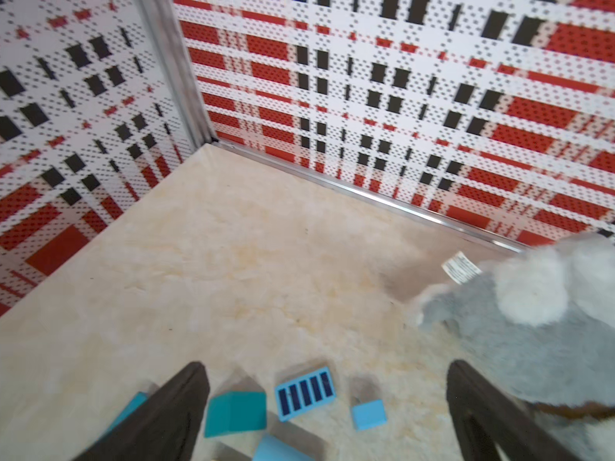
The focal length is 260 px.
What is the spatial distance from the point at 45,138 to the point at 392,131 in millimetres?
461

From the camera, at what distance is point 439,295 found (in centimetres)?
26.4

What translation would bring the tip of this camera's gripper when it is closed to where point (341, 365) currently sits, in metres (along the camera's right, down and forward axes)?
(0.032, 0.090, 0.191)

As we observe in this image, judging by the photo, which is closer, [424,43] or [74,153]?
[424,43]

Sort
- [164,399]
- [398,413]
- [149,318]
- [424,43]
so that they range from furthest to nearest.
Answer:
[149,318]
[424,43]
[398,413]
[164,399]

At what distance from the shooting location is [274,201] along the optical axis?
43.1 cm

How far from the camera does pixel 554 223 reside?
0.368 m

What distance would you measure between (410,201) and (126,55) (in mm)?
493

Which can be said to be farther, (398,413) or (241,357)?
(241,357)

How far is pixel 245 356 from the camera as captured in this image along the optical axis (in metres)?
0.294

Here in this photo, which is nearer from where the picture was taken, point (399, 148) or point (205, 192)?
point (399, 148)

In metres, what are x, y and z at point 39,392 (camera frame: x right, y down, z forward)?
(-0.267, 0.152, 0.280)

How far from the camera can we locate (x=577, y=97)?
0.259 m

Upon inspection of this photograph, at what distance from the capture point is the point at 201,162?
1.592ft

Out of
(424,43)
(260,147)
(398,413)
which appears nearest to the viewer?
(398,413)

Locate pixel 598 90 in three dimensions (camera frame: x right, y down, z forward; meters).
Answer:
(0.304, -0.137, 0.247)

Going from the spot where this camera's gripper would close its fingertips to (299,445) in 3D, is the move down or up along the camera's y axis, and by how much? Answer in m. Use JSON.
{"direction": "down", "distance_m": 0.141}

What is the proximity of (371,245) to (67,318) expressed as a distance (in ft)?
1.267

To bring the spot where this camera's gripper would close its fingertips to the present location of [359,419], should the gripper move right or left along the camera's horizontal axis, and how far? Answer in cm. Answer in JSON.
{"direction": "right", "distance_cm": 4.2}

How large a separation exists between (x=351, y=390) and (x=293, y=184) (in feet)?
0.995

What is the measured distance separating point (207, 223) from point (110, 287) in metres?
0.138

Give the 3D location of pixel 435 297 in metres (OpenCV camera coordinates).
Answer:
(0.135, 0.066, 0.263)

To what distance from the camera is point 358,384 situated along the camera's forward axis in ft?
0.903

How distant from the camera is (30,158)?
0.342 meters

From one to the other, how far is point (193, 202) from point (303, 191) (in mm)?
177

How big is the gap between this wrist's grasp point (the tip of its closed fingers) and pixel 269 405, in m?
0.212

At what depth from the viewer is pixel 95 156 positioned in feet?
1.331
